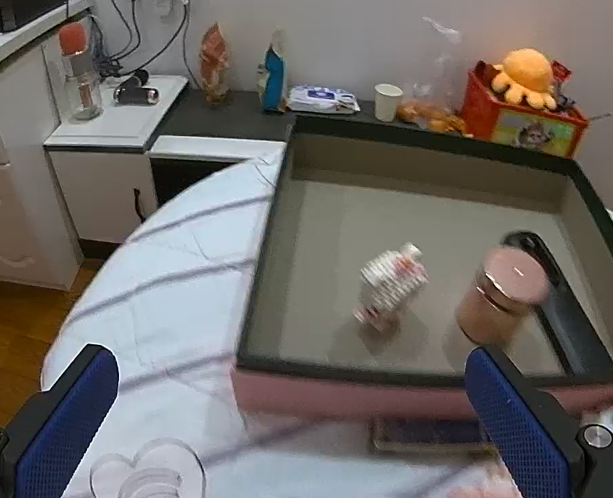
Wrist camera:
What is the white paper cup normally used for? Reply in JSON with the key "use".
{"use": "holding drinks"}
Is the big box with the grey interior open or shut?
Open
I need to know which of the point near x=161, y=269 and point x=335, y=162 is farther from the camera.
point x=335, y=162
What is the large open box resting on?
A white table surface with grey streaks
